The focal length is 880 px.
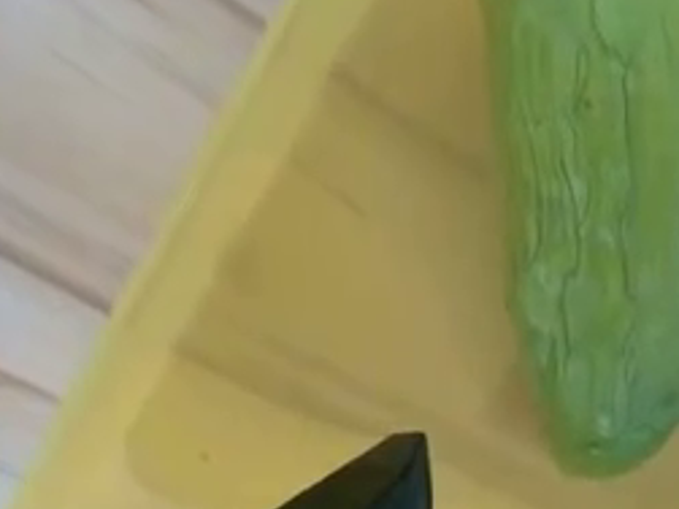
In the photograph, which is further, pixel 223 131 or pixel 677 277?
pixel 223 131

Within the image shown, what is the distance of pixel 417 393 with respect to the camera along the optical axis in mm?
214

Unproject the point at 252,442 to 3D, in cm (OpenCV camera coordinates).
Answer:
(-2.0, 4.6, 22.1)

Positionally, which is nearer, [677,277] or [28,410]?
[677,277]

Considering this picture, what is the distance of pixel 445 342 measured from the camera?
0.210 m

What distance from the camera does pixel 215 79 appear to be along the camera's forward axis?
0.646ft

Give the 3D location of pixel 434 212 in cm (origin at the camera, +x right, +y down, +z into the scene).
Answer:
(2.2, -0.9, 20.1)

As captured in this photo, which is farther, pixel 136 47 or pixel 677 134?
pixel 136 47

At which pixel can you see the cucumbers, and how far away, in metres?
(612,215), 0.155 metres

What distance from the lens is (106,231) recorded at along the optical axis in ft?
0.682

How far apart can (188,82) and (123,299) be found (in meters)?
0.051

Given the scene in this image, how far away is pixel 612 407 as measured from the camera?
16.7 centimetres

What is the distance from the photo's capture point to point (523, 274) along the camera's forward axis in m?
0.166

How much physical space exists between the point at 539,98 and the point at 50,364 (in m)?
0.129

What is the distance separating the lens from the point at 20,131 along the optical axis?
0.203 metres

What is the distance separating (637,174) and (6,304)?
0.141 m

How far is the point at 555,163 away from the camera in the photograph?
15.5 cm
